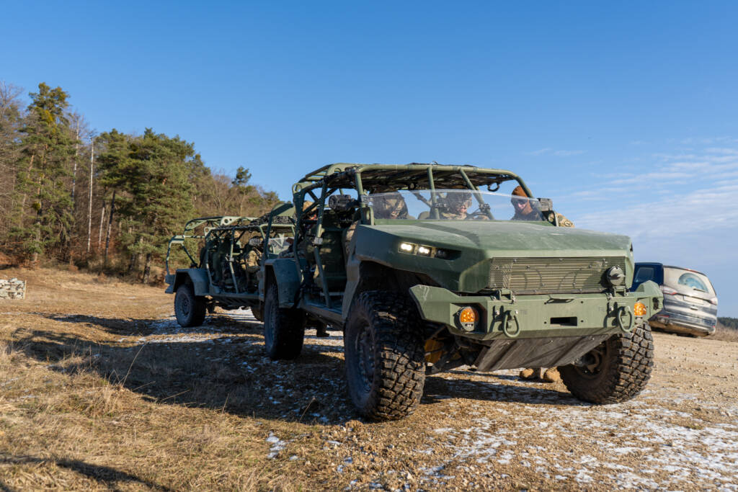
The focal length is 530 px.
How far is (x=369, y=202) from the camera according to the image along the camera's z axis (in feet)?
16.4

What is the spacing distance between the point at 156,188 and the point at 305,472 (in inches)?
1396

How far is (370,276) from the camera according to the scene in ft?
15.0

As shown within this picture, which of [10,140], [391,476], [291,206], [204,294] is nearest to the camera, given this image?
[391,476]

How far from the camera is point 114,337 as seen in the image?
9.38 metres

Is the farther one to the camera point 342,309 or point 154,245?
point 154,245

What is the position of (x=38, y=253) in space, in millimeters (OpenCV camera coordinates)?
(-23093, 554, 37125)

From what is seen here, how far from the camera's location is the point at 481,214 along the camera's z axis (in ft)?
17.7

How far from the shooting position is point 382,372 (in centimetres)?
389

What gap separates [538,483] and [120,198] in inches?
1460

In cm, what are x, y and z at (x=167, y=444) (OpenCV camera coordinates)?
(-145, 143, 383)

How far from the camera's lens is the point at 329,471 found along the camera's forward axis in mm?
3379

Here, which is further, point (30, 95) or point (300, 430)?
point (30, 95)

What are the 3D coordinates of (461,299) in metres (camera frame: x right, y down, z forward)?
(0.64, 0.37, 3.69)

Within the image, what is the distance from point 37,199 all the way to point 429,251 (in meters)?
40.3

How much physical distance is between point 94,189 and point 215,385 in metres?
47.4

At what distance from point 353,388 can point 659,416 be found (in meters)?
2.61

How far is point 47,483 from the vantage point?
3049mm

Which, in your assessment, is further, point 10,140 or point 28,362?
point 10,140

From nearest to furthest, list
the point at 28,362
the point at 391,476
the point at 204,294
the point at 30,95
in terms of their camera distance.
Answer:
the point at 391,476
the point at 28,362
the point at 204,294
the point at 30,95

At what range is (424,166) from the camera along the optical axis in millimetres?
5680

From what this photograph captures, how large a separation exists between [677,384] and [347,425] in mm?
4102

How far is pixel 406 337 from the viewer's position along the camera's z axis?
3986 mm
